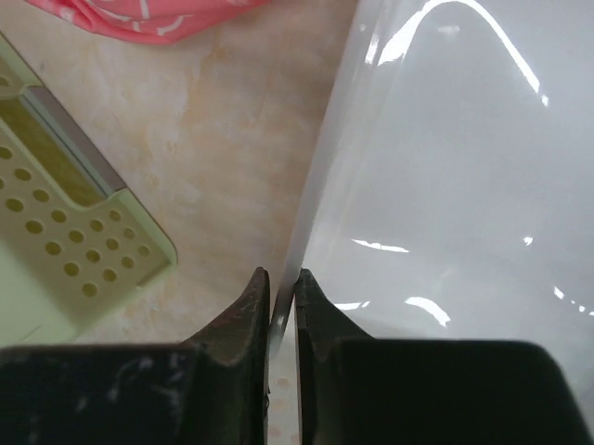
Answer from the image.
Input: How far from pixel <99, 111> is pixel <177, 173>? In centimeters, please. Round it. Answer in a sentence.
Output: The 3D distance between pixel <177, 173> and pixel <99, 111> comes to 6 cm.
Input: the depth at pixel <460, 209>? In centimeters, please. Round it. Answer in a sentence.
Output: The picture puts pixel <460, 209> at a depth of 19 cm.
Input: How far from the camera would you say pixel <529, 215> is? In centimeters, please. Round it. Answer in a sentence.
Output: Pixel <529, 215> appears at a camera distance of 19 cm.
